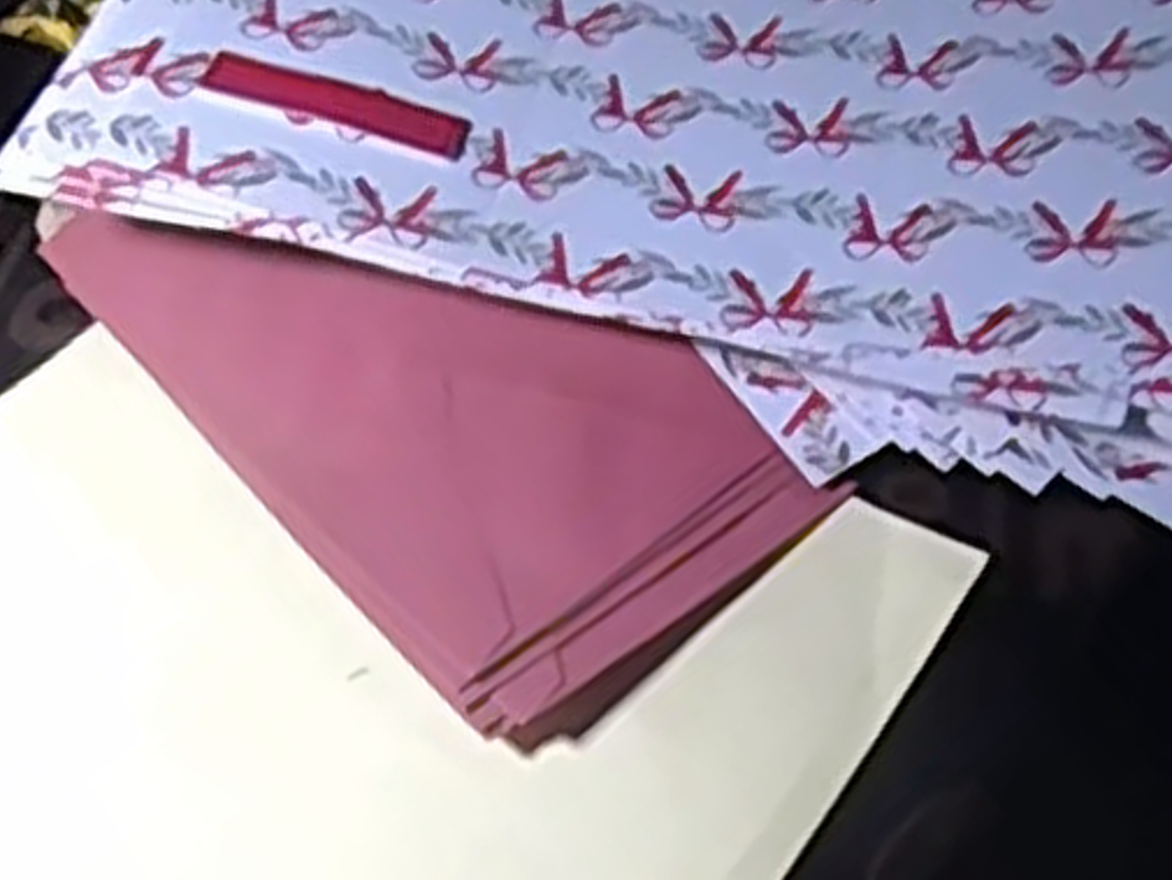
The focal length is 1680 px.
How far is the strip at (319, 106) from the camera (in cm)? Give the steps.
Edge pixels: (206, 67), (467, 140)
True span ≈ 6.3 cm
Apparent span = sqrt((467 - 206)^2 + (140 - 67)^2) = 271 px
Distance = focal length * true span / apparent span = 1680 * 6.3 / 271 = 39.1 cm
